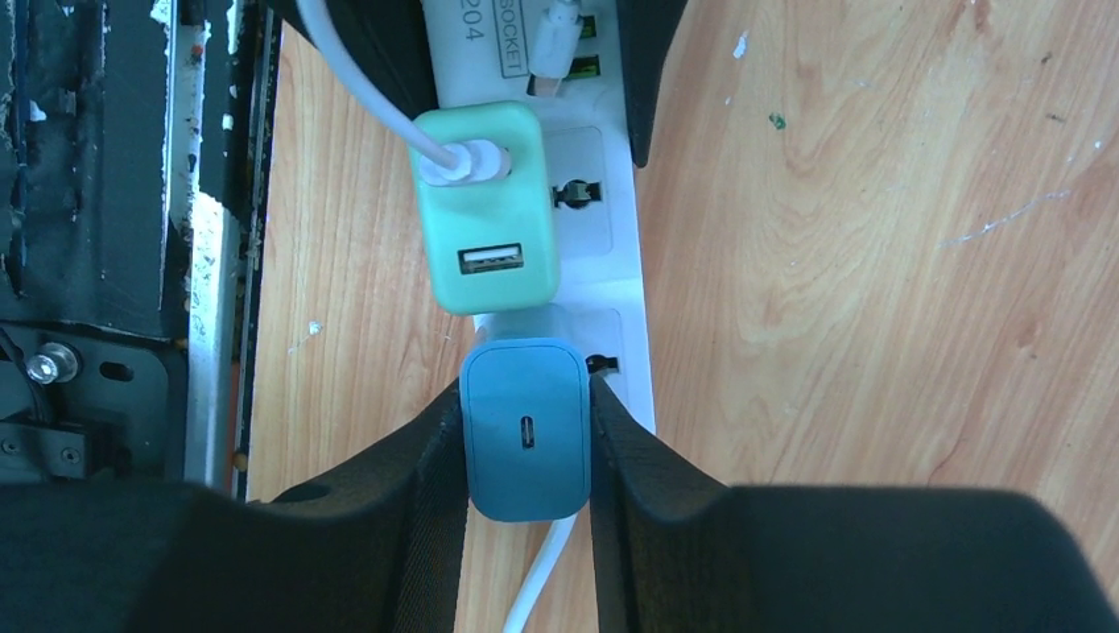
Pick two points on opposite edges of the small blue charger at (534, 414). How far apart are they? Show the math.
Actual size: about 2.7 cm
Edges: (464, 420), (589, 410)
Size in the image = sqrt((589 - 464)^2 + (420 - 410)^2) = 125 px
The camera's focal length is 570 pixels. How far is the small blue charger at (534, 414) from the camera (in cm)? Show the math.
Distance = focal length * actual size / size in the image = 570 * 2.7 / 125 = 12.3 cm
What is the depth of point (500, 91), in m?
0.142
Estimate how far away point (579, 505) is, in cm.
12.6
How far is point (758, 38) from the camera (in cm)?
17.1
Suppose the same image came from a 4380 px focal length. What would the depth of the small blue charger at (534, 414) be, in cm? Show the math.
Distance = focal length * actual size / size in the image = 4380 * 2.7 / 125 = 94.6 cm
